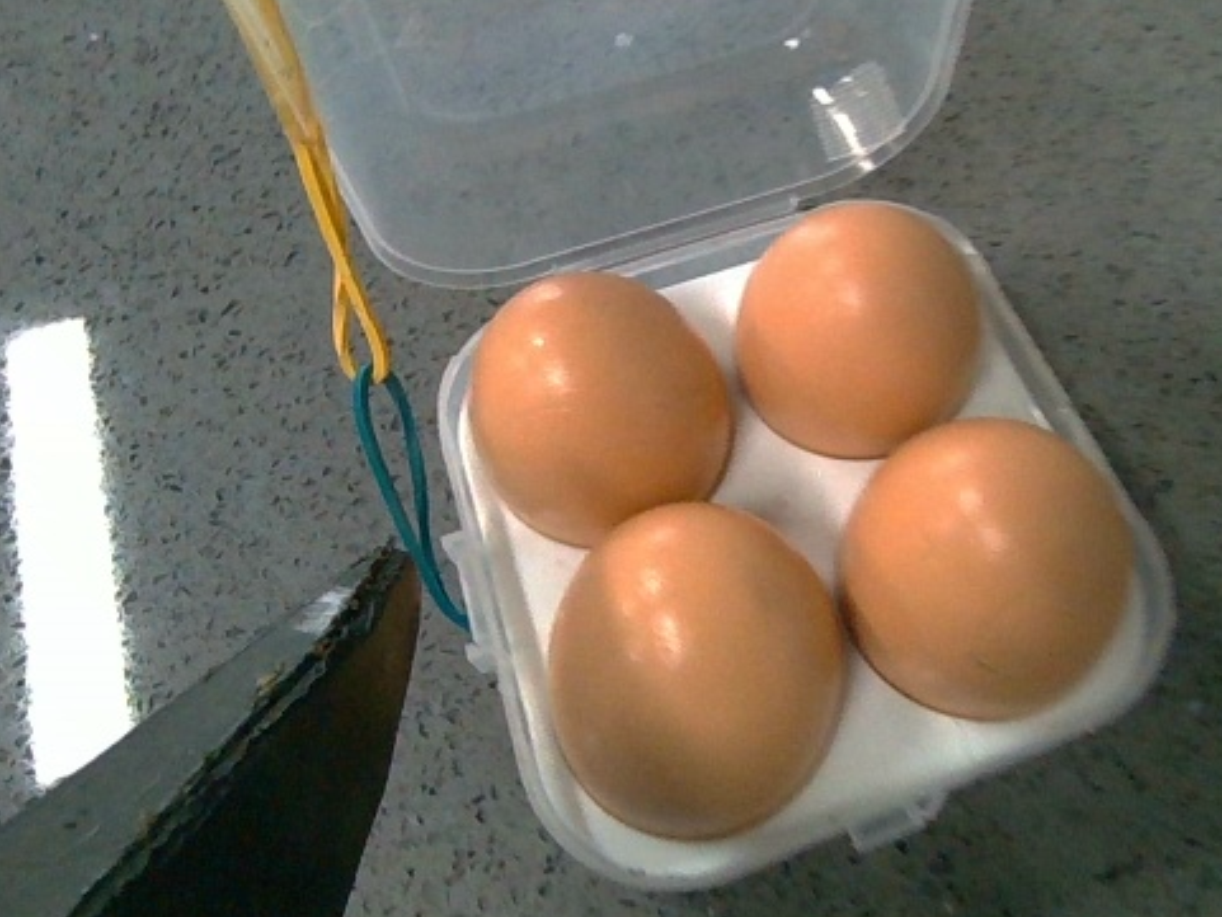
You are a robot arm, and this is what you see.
To be placed on the egg, does the box seen at (x=758, y=839) have to go down or up in the frame?
[A] up [B] down
A
Is the width of the egg shorter than 3.3 inches?
[A] Yes [B] No
A
